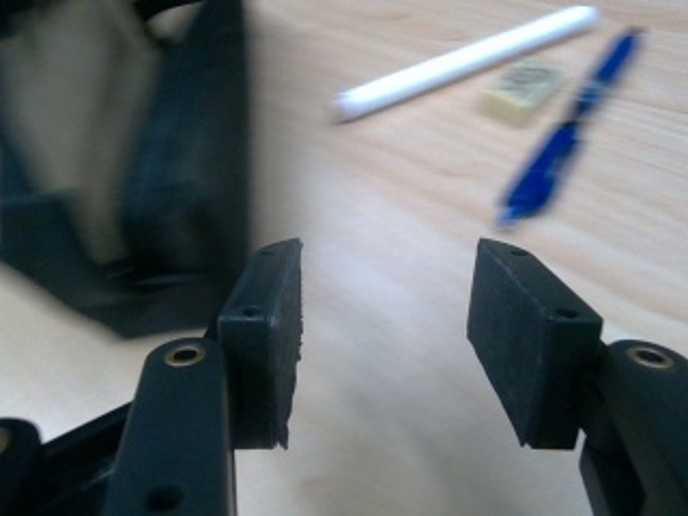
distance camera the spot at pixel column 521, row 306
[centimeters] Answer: 7.9
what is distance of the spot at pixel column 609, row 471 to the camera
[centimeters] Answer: 6.5
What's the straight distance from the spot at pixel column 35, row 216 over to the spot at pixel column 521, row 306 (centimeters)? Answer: 11.5
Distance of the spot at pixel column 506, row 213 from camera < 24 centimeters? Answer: yes
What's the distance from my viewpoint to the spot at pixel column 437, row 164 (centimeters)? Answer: 20.3
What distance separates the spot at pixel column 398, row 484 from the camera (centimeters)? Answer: 13.4
